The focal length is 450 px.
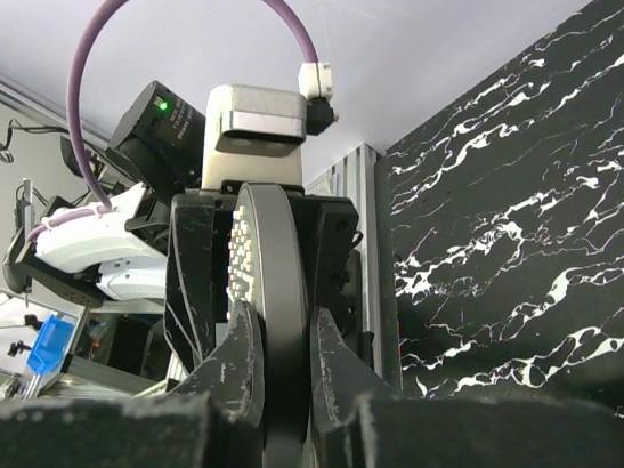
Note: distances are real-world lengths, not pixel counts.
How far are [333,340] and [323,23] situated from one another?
57.2 centimetres

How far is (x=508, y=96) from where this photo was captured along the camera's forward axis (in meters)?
0.54

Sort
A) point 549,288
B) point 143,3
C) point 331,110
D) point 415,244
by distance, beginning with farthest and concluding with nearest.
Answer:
1. point 143,3
2. point 415,244
3. point 549,288
4. point 331,110

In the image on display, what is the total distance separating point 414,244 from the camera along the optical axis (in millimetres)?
546

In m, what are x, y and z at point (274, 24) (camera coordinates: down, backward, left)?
(-0.277, -0.593, 0.050)

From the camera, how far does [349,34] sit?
597 mm

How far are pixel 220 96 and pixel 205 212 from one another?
6.0 cm

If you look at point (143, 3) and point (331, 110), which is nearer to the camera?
point (331, 110)

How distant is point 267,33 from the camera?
0.60 meters

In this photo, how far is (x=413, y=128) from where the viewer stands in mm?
674

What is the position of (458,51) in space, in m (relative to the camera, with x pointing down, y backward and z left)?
(-0.242, -0.602, -0.194)

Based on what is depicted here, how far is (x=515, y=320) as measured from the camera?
40.3 cm

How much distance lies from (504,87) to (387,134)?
0.687ft

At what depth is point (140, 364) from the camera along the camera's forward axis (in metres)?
2.88

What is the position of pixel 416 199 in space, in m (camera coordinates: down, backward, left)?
(-0.045, -0.582, -0.135)

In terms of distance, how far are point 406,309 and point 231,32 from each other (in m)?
0.43

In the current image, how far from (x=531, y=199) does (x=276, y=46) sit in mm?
386

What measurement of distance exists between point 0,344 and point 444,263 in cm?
262.9

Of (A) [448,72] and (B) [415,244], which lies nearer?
(B) [415,244]

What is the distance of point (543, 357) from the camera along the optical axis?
1.208 ft

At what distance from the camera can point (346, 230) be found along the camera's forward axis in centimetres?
25.8

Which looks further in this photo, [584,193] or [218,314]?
[584,193]

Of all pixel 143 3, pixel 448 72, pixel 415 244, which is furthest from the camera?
pixel 448 72
